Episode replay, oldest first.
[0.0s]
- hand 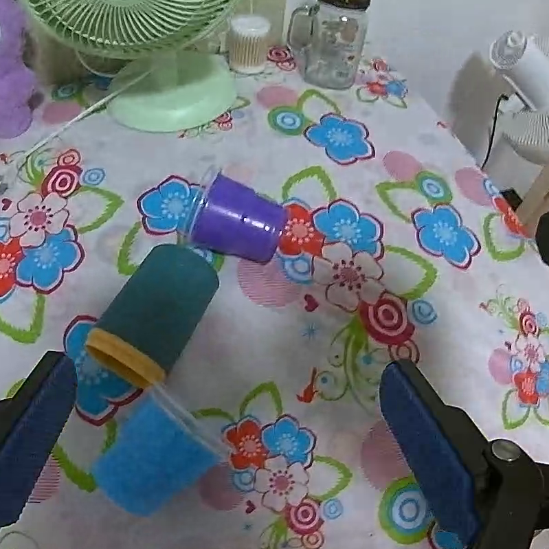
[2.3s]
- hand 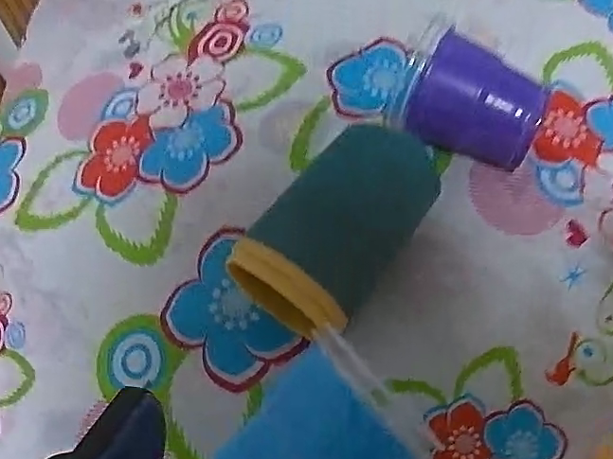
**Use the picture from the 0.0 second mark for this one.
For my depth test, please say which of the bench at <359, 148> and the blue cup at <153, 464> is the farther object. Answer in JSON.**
{"estimate": "bench"}

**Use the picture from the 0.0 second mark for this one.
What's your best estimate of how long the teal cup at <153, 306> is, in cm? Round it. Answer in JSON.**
{"estimate_cm": 12}

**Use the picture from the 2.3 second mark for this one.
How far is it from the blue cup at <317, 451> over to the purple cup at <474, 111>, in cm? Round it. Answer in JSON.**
{"estimate_cm": 20}

